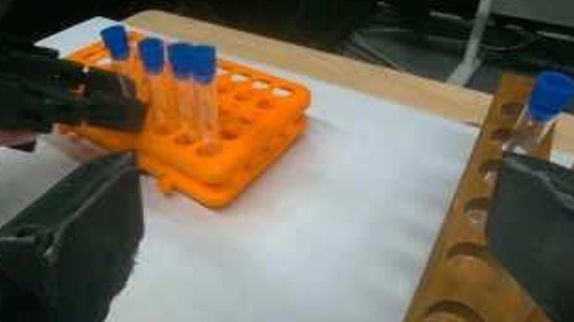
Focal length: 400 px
- Need to know how long the blue screw cap at pixel (556, 87) is before moving on.
- 22 millimeters
- The blue-capped tube at pixel (151, 45) and the blue screw cap at pixel (556, 87): distance?
- 216 millimeters
